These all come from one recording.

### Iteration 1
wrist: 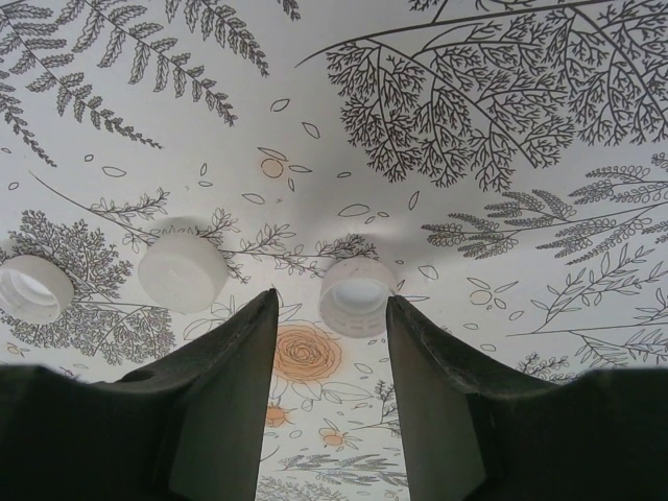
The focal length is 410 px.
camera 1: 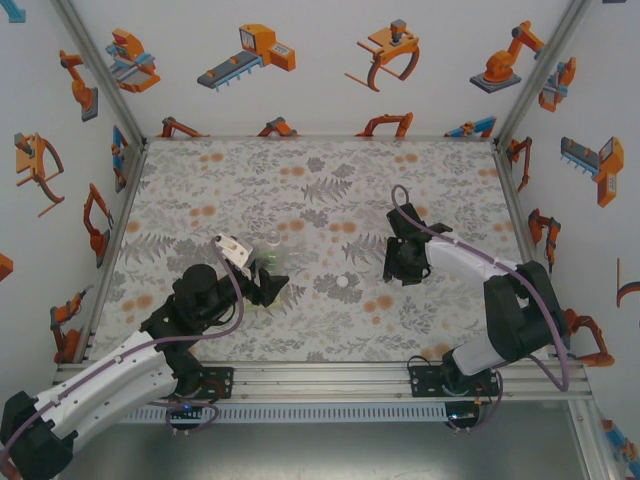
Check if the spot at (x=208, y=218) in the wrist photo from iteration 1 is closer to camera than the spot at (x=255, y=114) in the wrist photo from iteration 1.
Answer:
no

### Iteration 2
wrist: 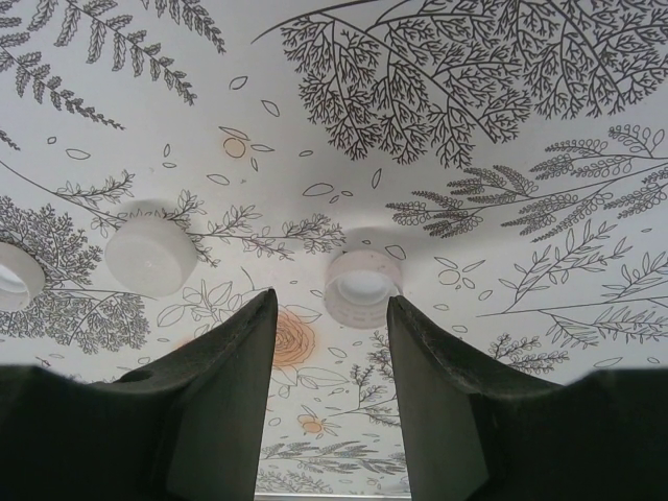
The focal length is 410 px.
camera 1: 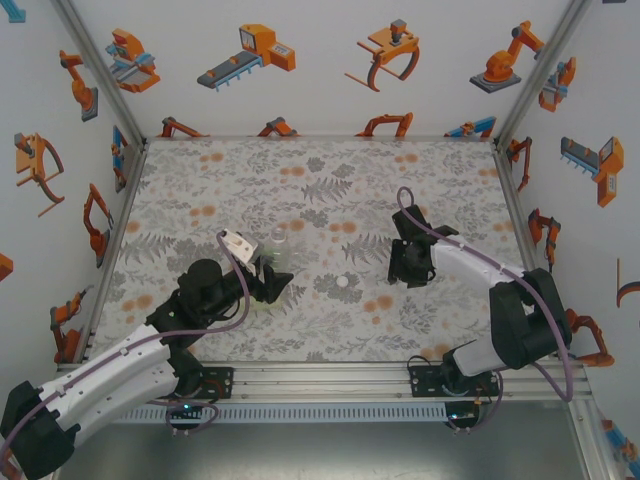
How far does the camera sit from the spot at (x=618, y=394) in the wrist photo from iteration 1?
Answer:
33mm
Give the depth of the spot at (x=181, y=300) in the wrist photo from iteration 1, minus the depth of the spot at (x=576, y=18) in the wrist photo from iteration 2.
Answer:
53mm
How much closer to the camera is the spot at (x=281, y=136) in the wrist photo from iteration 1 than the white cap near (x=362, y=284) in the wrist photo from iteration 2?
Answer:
30mm
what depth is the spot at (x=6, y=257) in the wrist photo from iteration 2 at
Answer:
171mm
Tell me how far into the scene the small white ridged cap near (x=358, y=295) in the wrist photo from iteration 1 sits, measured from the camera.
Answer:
161mm
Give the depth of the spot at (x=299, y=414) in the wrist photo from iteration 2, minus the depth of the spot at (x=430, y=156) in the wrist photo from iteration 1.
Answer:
94mm
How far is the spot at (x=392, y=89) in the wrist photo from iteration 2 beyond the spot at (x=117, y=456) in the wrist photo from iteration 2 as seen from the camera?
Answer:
76mm
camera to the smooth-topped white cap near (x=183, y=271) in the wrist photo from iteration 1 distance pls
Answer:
155mm
